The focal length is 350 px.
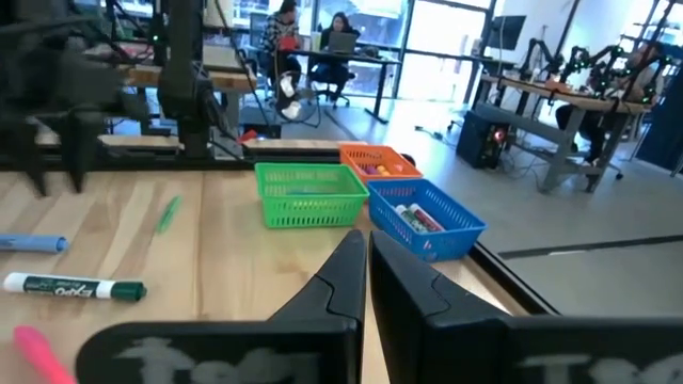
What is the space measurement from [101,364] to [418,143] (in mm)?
3977

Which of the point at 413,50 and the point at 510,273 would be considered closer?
the point at 510,273

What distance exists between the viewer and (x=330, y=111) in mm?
4566

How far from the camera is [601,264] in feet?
6.75

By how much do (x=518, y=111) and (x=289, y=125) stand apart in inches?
96.93

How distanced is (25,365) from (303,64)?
4085mm

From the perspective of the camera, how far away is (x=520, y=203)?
107.92 inches

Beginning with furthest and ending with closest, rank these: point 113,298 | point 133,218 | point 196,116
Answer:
point 196,116
point 133,218
point 113,298

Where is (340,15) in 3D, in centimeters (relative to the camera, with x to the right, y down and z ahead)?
(1.4, -204.1, 408.4)

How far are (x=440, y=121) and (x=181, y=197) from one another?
4445 millimetres

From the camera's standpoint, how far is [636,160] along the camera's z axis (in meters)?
4.29

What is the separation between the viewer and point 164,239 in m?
0.42

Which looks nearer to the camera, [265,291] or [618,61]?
[265,291]

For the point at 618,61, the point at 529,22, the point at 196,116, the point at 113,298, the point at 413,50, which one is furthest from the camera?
the point at 413,50

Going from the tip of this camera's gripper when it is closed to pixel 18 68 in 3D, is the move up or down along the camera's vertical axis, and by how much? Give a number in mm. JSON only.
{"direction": "up", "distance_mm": 121}

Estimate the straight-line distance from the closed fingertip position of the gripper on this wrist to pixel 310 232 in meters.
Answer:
0.38

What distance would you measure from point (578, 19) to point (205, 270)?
14.406 ft

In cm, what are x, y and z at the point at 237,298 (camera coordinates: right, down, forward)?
(-10.5, 11.2, 35.4)

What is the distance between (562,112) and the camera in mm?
3028

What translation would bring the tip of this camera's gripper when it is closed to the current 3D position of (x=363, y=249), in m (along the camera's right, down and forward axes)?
(-0.004, -0.003, -0.019)

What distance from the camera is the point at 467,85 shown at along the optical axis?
4906mm

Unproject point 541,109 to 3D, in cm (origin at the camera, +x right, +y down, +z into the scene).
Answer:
(213.5, -83.8, 365.1)

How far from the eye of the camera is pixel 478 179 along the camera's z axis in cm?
309.9

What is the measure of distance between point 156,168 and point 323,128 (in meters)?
3.27

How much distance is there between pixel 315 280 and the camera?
0.07 meters

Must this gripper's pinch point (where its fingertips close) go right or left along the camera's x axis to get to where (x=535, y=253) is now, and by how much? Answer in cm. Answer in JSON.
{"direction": "right", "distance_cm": 116.6}

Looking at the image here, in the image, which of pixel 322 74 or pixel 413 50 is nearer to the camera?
pixel 322 74
